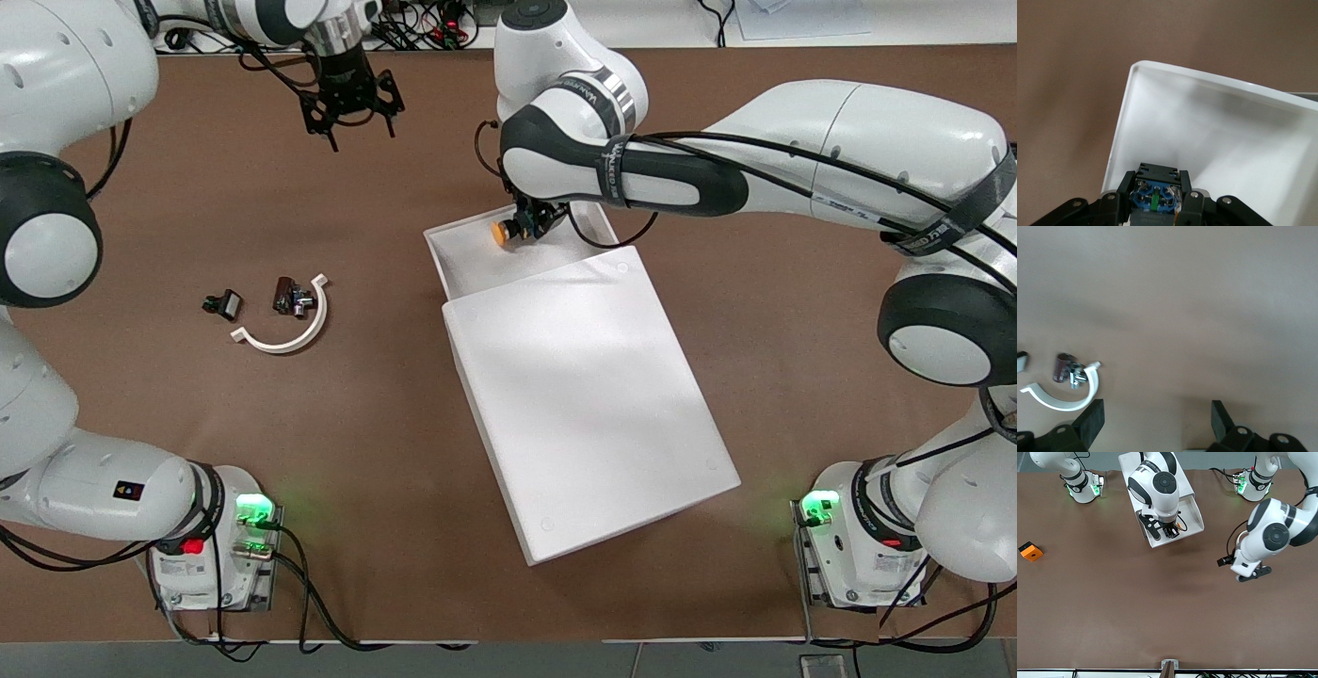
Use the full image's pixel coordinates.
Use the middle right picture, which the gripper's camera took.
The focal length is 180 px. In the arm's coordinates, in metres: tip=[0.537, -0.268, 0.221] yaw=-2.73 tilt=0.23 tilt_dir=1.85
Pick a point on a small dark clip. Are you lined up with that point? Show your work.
Small dark clip: at (1064, 367)
Going straight down, the gripper lands at: (1167, 336)
Offset right in the picture ≈ -0.219 m
Offset up in the picture ≈ -0.060 m
Picture right, in the arm's axes = (cos(yaw), sin(yaw)) = (cos(-2.73), sin(-2.73)) = (-0.916, -0.400)
Picture up, in the arm's axes = (-sin(yaw), cos(yaw)) = (0.400, -0.916)
Move = offset right × picture right + offset up × picture up = -0.219 × (-0.916, -0.400) + (-0.060) × (0.400, -0.916) = (0.177, 0.143) m
New position = tip + move = (0.537, -0.268) + (0.177, 0.143) = (0.714, -0.125) m
Length of the move = √(0.177² + 0.143²) = 0.228 m
Lined up (within 0.02 m)? 0.228 ≥ 0.02, so no
